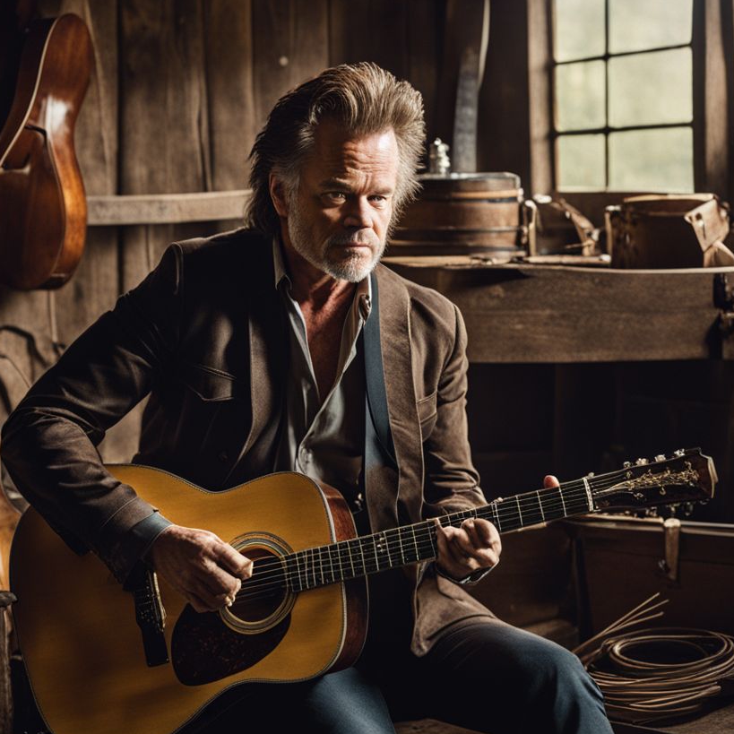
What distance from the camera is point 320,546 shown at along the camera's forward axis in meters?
2.43

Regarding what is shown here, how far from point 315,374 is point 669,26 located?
2486 millimetres

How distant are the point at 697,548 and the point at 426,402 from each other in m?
1.03

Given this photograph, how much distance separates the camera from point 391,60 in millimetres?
5567

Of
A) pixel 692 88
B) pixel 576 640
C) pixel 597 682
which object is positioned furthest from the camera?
pixel 692 88

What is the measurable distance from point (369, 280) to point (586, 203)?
2333 mm

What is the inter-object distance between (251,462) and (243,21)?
10.3ft

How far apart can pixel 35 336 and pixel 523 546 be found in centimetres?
226

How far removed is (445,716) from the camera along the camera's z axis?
98.8 inches

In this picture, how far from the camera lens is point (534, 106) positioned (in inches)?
201

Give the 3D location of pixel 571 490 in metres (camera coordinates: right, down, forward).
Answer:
(0.38, 0.23, 2.28)

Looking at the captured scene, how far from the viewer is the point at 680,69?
445cm

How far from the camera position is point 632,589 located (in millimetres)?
3464

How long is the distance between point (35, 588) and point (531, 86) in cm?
331

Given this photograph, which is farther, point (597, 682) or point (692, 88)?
point (692, 88)

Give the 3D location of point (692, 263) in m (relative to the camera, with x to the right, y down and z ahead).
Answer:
(0.99, -0.31, 3.75)

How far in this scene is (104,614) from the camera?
2516 mm

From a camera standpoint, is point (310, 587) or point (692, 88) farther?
point (692, 88)

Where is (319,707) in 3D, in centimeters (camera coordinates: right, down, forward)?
(-9, 64, 229)

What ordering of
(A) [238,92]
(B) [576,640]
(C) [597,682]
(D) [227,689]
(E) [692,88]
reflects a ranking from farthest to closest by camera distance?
(A) [238,92] → (E) [692,88] → (B) [576,640] → (C) [597,682] → (D) [227,689]

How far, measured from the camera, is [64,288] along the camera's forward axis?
5013 mm

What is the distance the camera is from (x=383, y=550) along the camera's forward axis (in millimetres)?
2402

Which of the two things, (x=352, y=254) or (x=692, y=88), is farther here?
(x=692, y=88)
